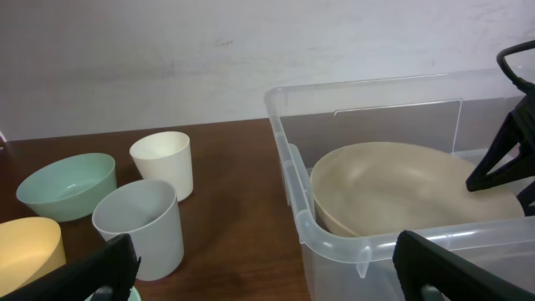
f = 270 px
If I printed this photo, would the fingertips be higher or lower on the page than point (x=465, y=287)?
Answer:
In the photo, the fingertips appear higher than point (x=465, y=287).
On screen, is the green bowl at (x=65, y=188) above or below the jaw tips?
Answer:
In the photo, the green bowl at (x=65, y=188) is above the jaw tips.
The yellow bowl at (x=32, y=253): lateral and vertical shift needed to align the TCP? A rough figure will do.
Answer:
Just 0.27 metres left and 0.17 metres down.
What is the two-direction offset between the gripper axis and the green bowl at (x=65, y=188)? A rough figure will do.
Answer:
It's 0.31 metres left and 0.16 metres down in the gripper's frame.
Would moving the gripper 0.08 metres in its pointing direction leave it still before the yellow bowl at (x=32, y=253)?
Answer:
Yep
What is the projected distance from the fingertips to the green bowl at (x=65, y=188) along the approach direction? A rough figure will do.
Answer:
The green bowl at (x=65, y=188): 0.28 metres.
